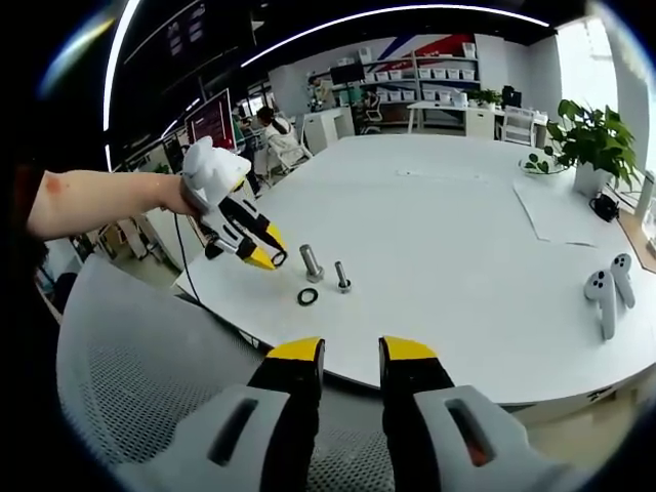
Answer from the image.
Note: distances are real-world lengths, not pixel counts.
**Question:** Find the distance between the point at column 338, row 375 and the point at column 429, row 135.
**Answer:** 45.6 inches.

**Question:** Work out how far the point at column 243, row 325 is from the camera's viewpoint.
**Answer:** 12.7 inches.

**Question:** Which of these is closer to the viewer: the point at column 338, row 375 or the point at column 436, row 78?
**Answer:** The point at column 338, row 375.

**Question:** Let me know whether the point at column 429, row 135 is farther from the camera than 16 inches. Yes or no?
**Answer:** Yes.

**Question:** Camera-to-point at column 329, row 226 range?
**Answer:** 19.5 inches.

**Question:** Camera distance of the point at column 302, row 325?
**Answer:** 12.1 inches.

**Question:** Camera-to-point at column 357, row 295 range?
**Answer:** 13.0 inches.

